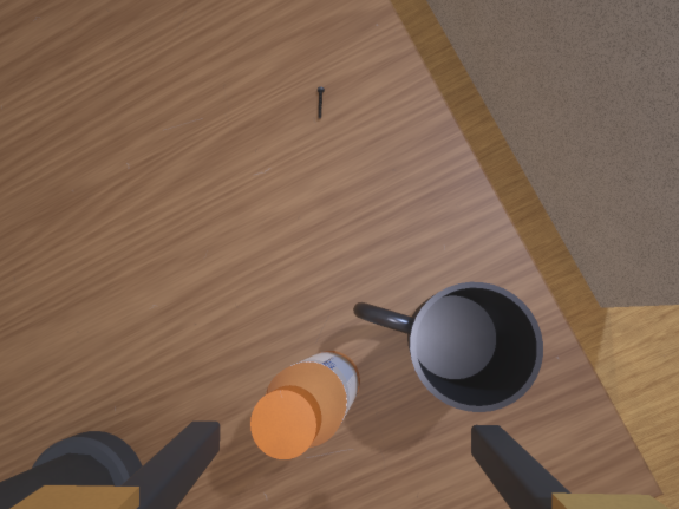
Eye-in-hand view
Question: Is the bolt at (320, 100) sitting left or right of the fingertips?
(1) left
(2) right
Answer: (1)

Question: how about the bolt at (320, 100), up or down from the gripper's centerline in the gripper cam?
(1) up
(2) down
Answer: (1)

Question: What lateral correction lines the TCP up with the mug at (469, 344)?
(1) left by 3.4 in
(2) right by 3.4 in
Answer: (2)

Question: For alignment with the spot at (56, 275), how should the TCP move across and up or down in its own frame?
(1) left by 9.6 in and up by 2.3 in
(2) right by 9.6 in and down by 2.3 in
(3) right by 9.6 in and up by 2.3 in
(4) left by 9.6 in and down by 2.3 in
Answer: (1)

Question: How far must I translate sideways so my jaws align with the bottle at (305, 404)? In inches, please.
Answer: left by 0.7 in

